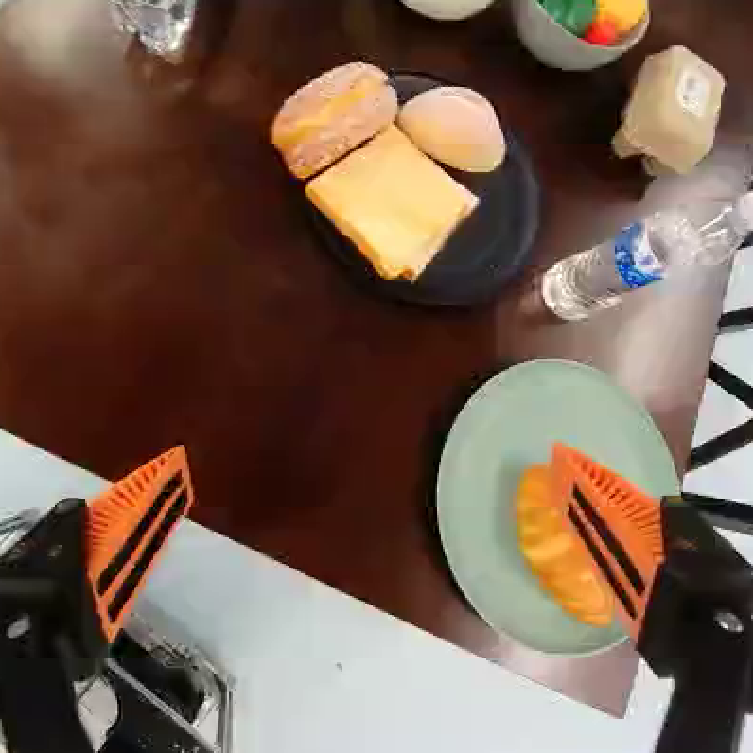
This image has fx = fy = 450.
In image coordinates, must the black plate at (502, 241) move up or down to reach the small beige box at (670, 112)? up
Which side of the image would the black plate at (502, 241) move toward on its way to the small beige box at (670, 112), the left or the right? right
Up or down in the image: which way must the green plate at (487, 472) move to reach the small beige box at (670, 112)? up
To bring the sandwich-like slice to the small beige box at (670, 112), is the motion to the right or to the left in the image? right
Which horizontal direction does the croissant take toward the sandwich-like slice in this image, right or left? left
